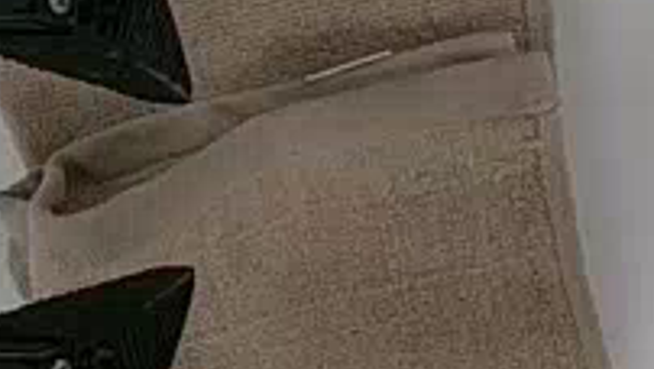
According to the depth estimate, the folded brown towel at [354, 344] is 26.4 centimeters from the camera.
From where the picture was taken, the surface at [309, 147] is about 24.8 centimeters away.
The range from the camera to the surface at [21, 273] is 27.9 centimeters.
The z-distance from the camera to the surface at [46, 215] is 25.5 centimeters.
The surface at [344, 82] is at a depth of 25.6 centimeters.
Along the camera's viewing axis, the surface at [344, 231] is 25.5 centimeters out.
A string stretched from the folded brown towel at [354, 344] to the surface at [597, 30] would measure 14.8 centimeters.
